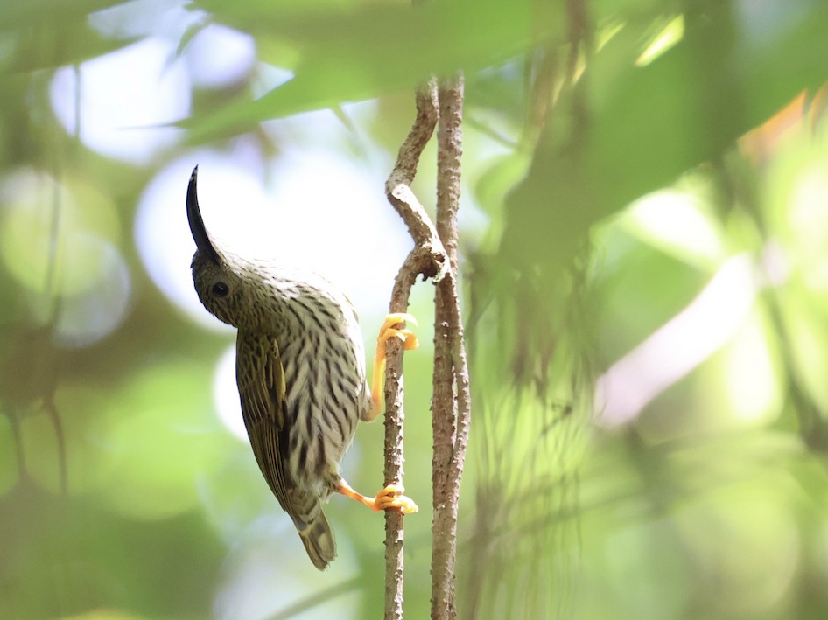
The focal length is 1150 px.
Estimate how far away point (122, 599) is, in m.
0.603
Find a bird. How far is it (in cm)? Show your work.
Pixel: (297, 378)
Endpoints: (196, 170), (334, 557)
Size in the image = √((334 - 196)² + (557 - 170)²) = 411 px
Real size ≈ 16.5 cm
Depth = focal length × real size / size in the image = 1150 × 16.5 / 411 = 46.2 cm
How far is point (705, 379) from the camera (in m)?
0.422
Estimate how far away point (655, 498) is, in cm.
41.6
